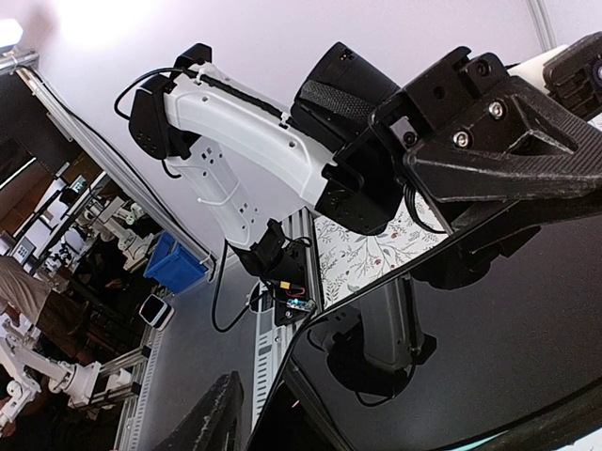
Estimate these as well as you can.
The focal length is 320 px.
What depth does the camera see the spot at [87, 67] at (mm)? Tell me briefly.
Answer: 531 mm, roughly.
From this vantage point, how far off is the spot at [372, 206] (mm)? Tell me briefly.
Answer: Close to 248 mm.
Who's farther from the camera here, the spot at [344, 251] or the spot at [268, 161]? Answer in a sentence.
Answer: That's the spot at [344, 251].
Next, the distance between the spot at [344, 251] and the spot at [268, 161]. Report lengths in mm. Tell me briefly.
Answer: roughly 333 mm
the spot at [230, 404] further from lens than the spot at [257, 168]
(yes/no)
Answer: No
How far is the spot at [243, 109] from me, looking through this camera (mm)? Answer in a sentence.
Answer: It's about 268 mm away.
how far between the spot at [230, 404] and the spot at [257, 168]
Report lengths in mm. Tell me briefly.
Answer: ~650 mm
